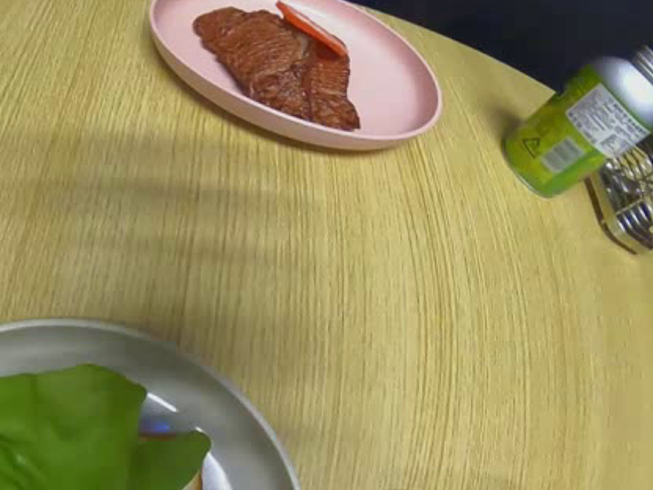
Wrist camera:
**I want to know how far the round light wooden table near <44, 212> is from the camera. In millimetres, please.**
Close to 234 millimeters.

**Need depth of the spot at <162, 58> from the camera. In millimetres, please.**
332 millimeters or so.

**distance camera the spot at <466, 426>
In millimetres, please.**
272 millimeters from the camera.

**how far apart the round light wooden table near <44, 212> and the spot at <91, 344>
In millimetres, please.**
My estimate is 93 millimeters.

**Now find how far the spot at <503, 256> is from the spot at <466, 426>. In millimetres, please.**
approx 138 millimeters

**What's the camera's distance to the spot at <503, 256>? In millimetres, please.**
That's 353 millimeters.

